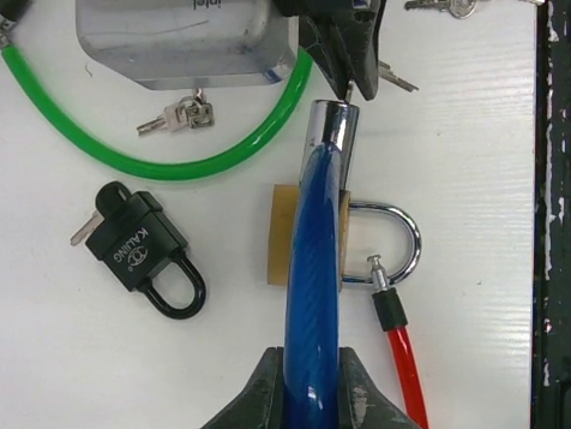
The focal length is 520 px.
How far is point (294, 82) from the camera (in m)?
0.34
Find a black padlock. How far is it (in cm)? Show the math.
Pixel: (137, 240)
Opposite edges: (96, 199), (203, 306)
Size in pixels = sqrt((203 - 96)^2 + (306 - 199)^2) = 151 px
Actual size ≈ 11.1 cm
Depth = focal length * actual size / size in pixels = 520 * 11.1 / 151 = 38.2 cm
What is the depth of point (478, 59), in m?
0.32
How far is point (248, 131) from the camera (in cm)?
35.5
